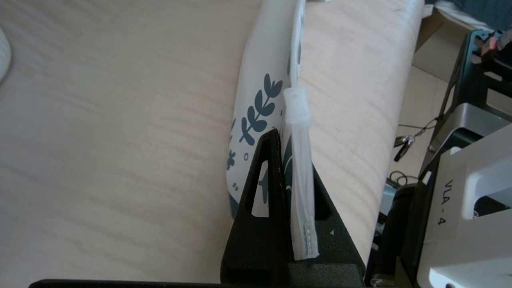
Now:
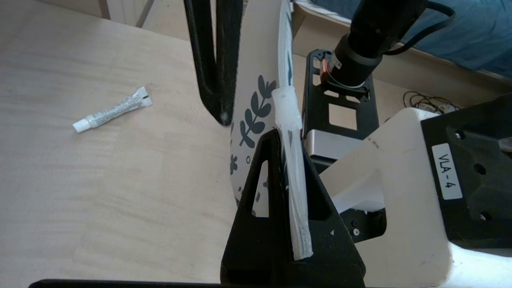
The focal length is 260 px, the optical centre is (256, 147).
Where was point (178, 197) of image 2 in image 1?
[348, 81]
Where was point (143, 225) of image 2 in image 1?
[312, 91]
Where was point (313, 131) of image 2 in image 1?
[464, 105]
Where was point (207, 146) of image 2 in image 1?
[380, 50]
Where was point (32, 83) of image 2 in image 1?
out of view
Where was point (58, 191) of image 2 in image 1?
[243, 39]
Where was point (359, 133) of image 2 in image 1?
out of view
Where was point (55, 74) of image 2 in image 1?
out of view
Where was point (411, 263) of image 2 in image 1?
out of view
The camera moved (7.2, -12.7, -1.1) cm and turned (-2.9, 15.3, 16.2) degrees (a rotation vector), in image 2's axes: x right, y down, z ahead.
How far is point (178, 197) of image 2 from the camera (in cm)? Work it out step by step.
Match in image 1: (348, 81)
Lens distortion: small
With the camera's turn undone = (348, 81) rotated by (2.9, -15.3, -16.2) degrees = (254, 57)
Shift in y = 57 - 197 = -140 px
Pixels from centre = 57 - 147 = -90 px
Depth = (focal length * move down - pixels from centre * move ahead) / shift = (260 * (-12.7) - (-90) * (-1.1)) / (-140) = (-3302 - 99) / (-140) = -3401 / (-140) = 24.3 cm
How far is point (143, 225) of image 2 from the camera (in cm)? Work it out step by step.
Match in image 1: (312, 91)
Lens distortion: small
With the camera's turn undone = (312, 91) rotated by (2.9, -15.3, -16.2) degrees = (223, 74)
Shift in y = 74 - 225 = -151 px
Pixels from centre = 74 - 147 = -73 px
Depth = (focal length * move down - pixels from centre * move ahead) / shift = (260 * (-12.7) - (-73) * (-1.1)) / (-151) = (-3302 - 80.3) / (-151) = -3382.3 / (-151) = 22.4 cm
